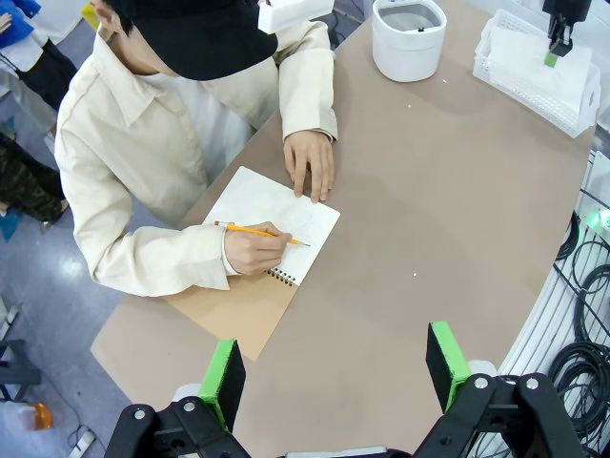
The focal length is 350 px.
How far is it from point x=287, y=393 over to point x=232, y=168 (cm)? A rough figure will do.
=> 41 cm
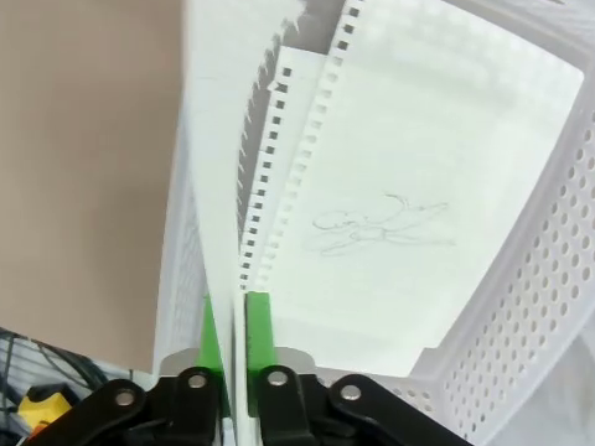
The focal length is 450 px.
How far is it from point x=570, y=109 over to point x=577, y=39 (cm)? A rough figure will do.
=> 4 cm
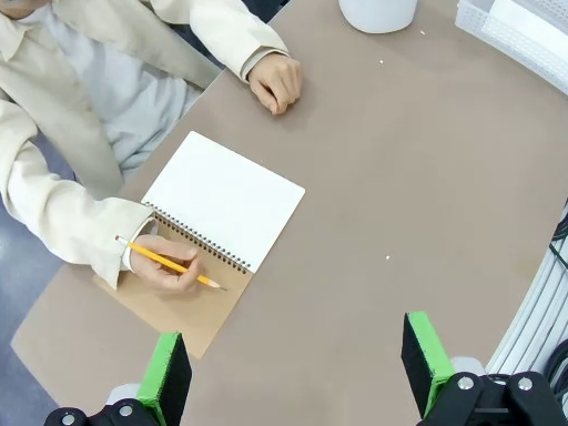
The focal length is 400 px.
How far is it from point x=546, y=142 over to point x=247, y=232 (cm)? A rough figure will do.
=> 51 cm
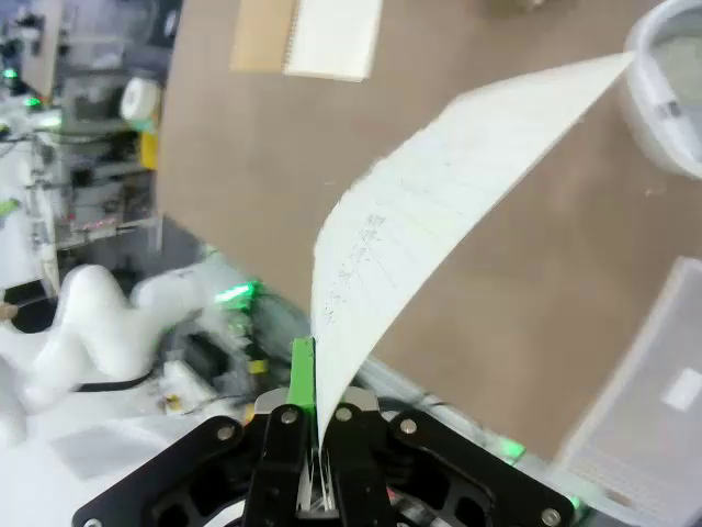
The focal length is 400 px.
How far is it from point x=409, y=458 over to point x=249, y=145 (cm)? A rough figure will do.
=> 61 cm
